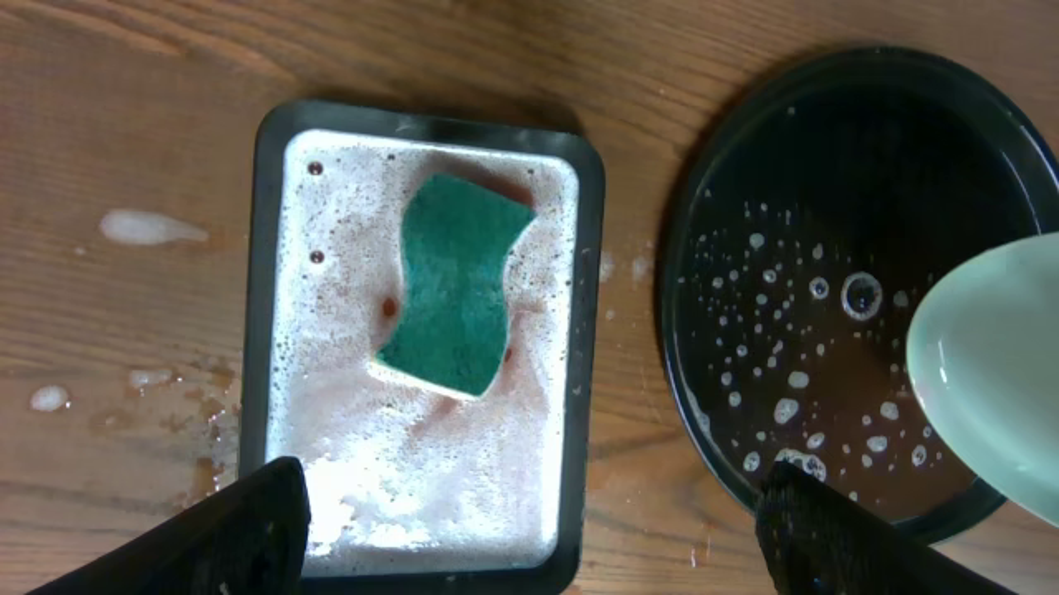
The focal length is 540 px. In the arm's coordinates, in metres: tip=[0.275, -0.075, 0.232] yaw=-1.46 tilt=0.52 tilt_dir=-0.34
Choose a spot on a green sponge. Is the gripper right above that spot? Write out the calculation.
Green sponge: at (455, 285)
Where the gripper would land: (441, 359)
Gap right in the image ~ 0.007 m
Gap up in the image ~ 0.043 m
Image right, in the arm's axes = (cos(yaw), sin(yaw)) = (cos(-1.46), sin(-1.46)) = (0.111, -0.994)
Image up, in the arm's axes = (-sin(yaw), cos(yaw)) = (0.994, 0.111)
Move = gap right * image right + gap up * image up = 0.007 * (0.111, -0.994) + 0.043 * (0.994, 0.111) = (0.044, -0.002) m
Goal = tip + move = (0.275, -0.075) + (0.044, -0.002) = (0.319, -0.077) m
Distance to move = sqrt(0.044**2 + (-0.002)**2) = 0.044 m
Lined up (within 0.02 m)? 0.044 >= 0.02, so no
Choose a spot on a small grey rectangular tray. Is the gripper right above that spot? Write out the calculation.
Small grey rectangular tray: at (589, 331)
Where the gripper would land: (441, 359)
Gap right in the image ~ 0.092 m
Gap up in the image ~ 0.015 m
Image right, in the arm's axes = (cos(yaw), sin(yaw)) = (cos(-1.46), sin(-1.46)) = (0.111, -0.994)
Image up, in the arm's axes = (-sin(yaw), cos(yaw)) = (0.994, 0.111)
Move = gap right * image right + gap up * image up = 0.092 * (0.111, -0.994) + 0.015 * (0.994, 0.111) = (0.025, -0.090) m
Goal = tip + move = (0.275, -0.075) + (0.025, -0.090) = (0.300, -0.165) m
Distance to move = sqrt(0.025**2 + (-0.090)**2) = 0.093 m
Lined up (within 0.02 m)? 0.093 >= 0.02, so no
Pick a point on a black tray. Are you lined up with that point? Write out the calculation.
Black tray: at (828, 197)
Where the gripper would land: (441, 359)
Gap right in the image ~ 0.272 m
Gap up in the image ~ 0.109 m
Image right, in the arm's axes = (cos(yaw), sin(yaw)) = (cos(-1.46), sin(-1.46)) = (0.111, -0.994)
Image up, in the arm's axes = (-sin(yaw), cos(yaw)) = (0.994, 0.111)
Move = gap right * image right + gap up * image up = 0.272 * (0.111, -0.994) + 0.109 * (0.994, 0.111) = (0.139, -0.258) m
Goal = tip + move = (0.275, -0.075) + (0.139, -0.258) = (0.414, -0.333) m
Distance to move = sqrt(0.139**2 + (-0.258)**2) = 0.293 m
Lined up (within 0.02 m)? 0.293 >= 0.02, so no
